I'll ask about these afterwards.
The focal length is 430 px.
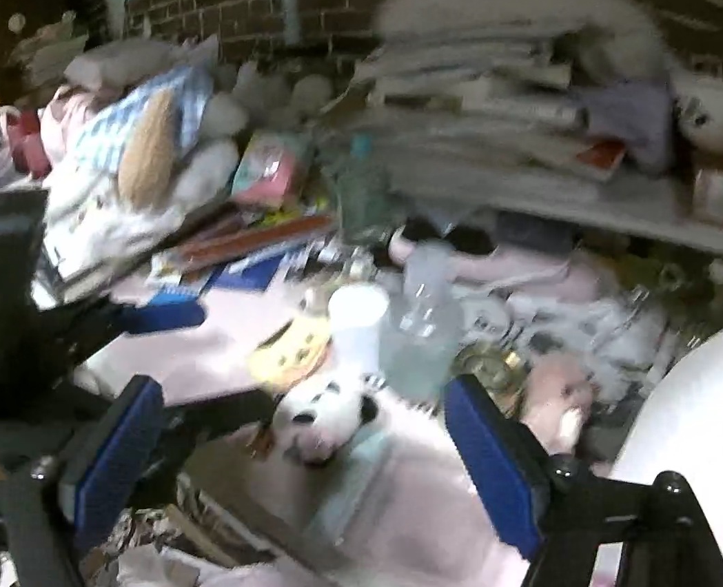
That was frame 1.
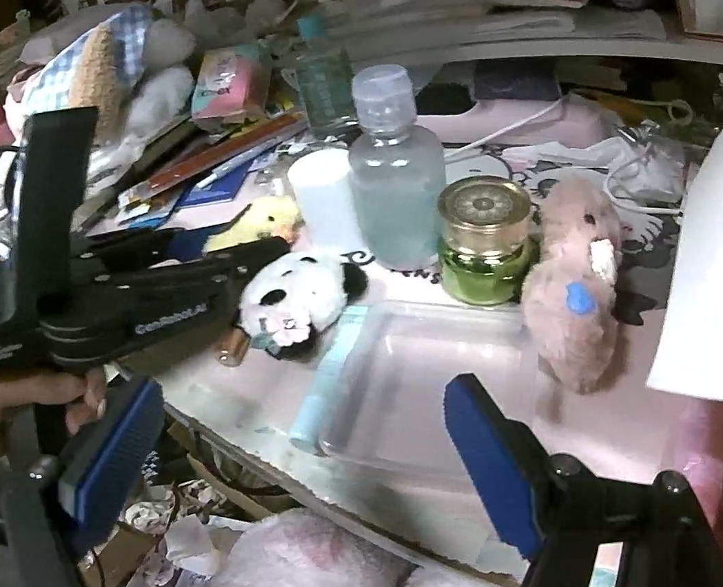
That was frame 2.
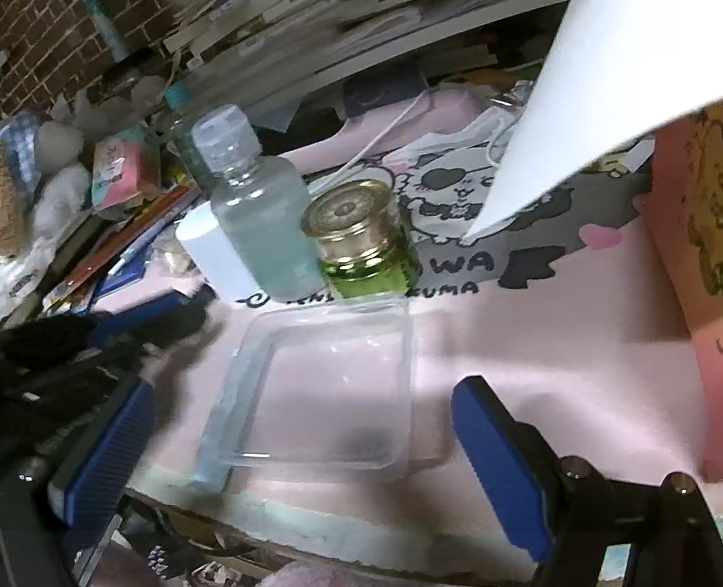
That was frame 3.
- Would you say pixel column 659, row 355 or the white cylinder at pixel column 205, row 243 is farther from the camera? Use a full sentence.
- Of pixel column 659, row 355 and the white cylinder at pixel column 205, row 243, the camera is farther from the white cylinder at pixel column 205, row 243.
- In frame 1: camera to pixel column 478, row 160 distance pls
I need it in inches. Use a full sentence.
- Pixel column 478, row 160 appears at a camera distance of 14.9in.
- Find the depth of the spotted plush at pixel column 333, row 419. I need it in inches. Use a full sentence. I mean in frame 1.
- The range from the camera to the spotted plush at pixel column 333, row 419 is 9.2in.
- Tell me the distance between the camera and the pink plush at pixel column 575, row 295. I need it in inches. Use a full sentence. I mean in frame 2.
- The pink plush at pixel column 575, row 295 appears at a camera distance of 5.8in.
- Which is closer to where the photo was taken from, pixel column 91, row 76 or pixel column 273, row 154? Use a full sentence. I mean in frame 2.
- Looking at pixel column 91, row 76 and pixel column 273, row 154, the camera sits closer to pixel column 91, row 76.
